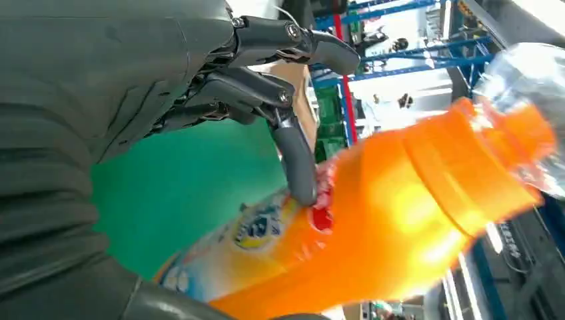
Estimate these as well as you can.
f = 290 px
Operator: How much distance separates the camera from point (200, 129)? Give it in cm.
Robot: About 53.3 cm.
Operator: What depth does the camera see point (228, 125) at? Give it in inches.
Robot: About 25.0 in.
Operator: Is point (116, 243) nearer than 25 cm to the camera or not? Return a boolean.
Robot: False
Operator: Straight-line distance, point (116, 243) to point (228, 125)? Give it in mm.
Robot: About 354 mm.
